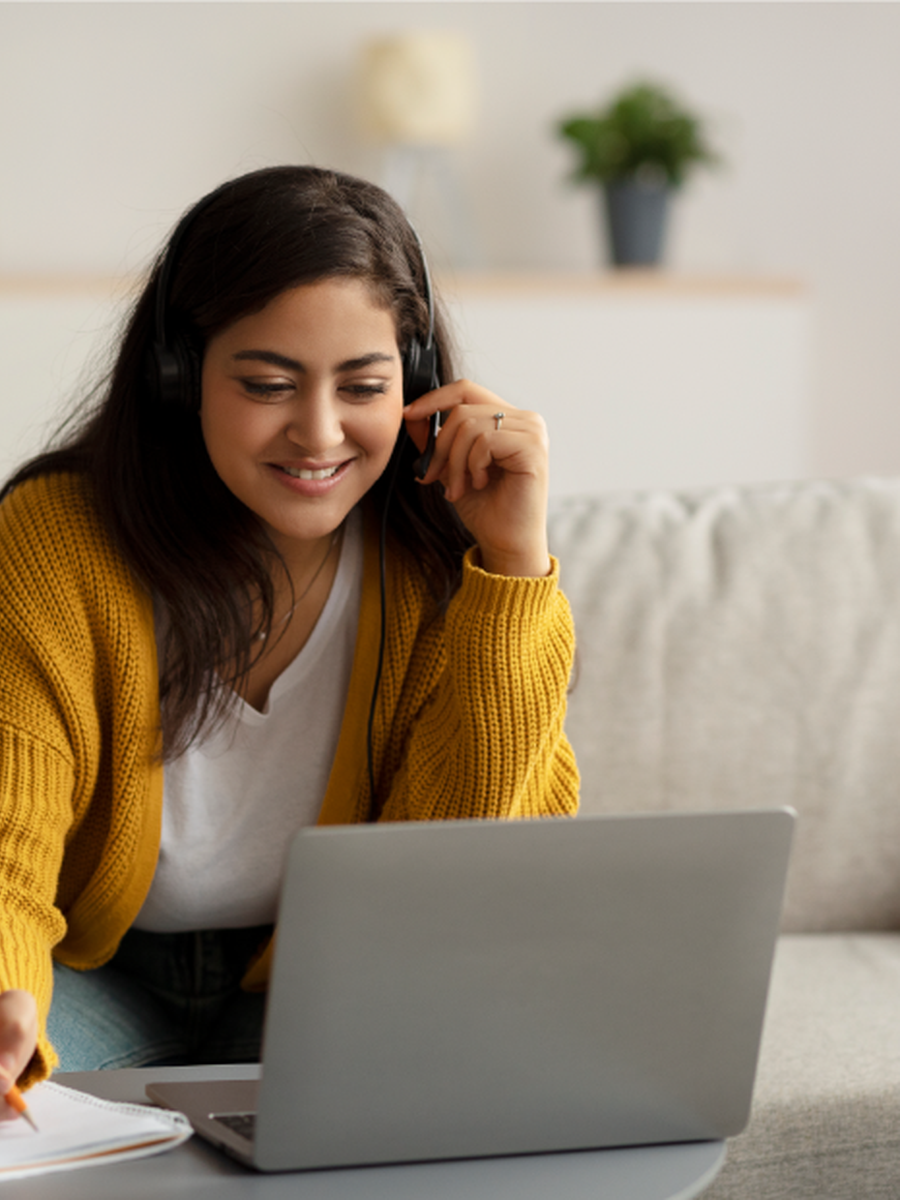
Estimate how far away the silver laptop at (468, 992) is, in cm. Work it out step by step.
Opposite edges: (146, 1089), (758, 1065)
Physical size ≈ 34.8 cm
Size in the image = √((758 − 146)² + (1089 − 1065)²) = 612 px
Focal length ≈ 2900 px
Depth = focal length × physical size / size in the image = 2900 × 34.8 / 612 = 164.9 cm
